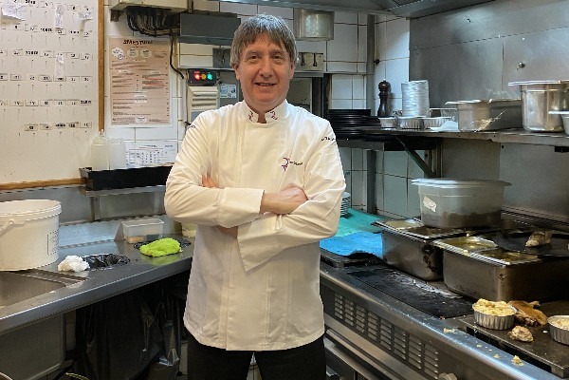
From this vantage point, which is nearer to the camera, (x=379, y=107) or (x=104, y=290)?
(x=104, y=290)

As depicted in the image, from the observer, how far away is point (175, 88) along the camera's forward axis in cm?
299

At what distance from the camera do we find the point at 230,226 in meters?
1.57

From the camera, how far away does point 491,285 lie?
5.78ft

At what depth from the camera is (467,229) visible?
2146 mm

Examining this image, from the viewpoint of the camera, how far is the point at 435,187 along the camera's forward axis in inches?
85.1

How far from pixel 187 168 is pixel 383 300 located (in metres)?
0.80

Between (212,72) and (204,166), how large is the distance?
56.9 inches

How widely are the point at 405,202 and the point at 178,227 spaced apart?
1.26 meters

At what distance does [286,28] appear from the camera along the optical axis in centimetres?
168

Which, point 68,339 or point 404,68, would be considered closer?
point 68,339

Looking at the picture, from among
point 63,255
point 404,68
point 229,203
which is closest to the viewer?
point 229,203

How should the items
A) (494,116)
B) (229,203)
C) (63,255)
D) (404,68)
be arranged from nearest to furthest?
(229,203), (494,116), (63,255), (404,68)

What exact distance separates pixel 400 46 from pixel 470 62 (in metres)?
0.62

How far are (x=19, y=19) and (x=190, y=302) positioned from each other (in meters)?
1.66

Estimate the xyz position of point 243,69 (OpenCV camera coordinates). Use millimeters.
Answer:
(-123, -356, 1677)

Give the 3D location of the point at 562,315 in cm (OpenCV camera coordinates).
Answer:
(80, 36, 161)

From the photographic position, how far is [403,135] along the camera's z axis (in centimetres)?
263

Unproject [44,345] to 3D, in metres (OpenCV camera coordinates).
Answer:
(-1.02, 0.66, 2.40)

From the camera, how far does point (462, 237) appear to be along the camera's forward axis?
2.07 m

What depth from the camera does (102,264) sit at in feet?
7.83

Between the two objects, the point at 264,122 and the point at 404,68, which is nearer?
the point at 264,122

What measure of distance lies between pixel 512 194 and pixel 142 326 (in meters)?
1.76
